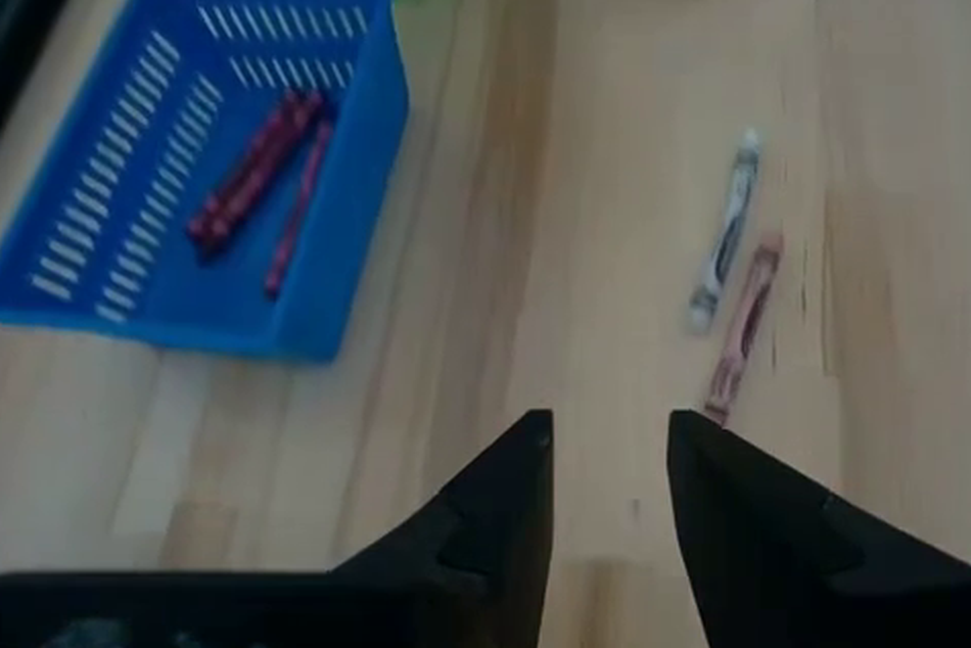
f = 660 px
how much to nudge the hand left or right for the blue basket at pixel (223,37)
Report lengths in centimeters. Reply in plain English. Answer: Roughly 15.5 centimetres to the left.
If we only count the gripper's forward direction, how far is the blue basket from the fingertips? Report lengths in centimeters. Reply in plain English. Answer: The blue basket: 20.8 centimetres.
